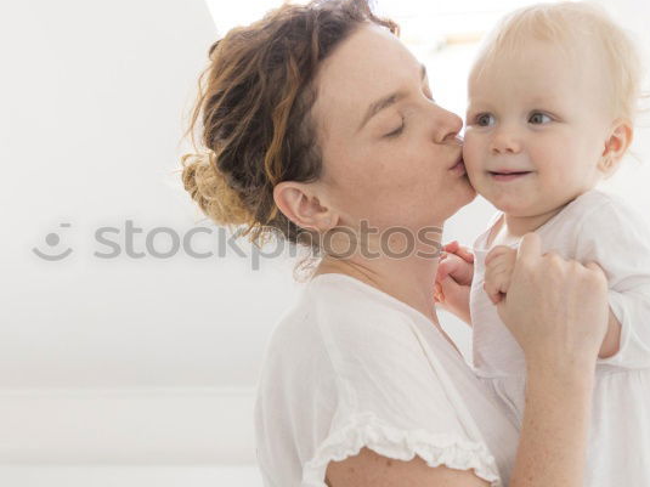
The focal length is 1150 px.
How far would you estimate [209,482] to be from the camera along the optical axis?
4.16m

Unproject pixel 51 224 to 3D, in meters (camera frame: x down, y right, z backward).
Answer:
(-0.06, -0.78, -3.25)

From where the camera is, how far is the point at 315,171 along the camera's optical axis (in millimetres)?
1396

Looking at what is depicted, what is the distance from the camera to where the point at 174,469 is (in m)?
4.19

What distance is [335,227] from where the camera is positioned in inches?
56.6

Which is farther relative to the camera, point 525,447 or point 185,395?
point 185,395

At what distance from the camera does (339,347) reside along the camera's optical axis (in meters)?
1.22

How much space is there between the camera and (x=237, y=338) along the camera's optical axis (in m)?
4.03

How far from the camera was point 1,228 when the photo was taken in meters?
3.29

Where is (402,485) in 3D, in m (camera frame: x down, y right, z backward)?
(0.24, 0.08, -1.13)

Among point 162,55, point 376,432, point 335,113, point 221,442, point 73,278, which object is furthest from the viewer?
point 221,442

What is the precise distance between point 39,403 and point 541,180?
3.51 m

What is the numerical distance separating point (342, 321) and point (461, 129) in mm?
310

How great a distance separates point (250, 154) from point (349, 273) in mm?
198

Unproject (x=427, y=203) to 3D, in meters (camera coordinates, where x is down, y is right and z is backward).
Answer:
(-0.05, 0.12, -1.39)

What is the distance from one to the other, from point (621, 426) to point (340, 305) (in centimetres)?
34

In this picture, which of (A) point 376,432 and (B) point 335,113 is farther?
(B) point 335,113

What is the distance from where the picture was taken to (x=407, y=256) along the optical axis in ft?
4.66

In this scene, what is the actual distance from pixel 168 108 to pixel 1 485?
219 centimetres

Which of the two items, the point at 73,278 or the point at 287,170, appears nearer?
the point at 287,170

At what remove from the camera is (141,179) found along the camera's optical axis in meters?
3.03

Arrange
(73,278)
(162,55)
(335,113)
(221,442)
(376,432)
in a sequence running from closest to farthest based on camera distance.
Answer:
(376,432) → (335,113) → (162,55) → (73,278) → (221,442)

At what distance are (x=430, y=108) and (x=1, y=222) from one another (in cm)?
215
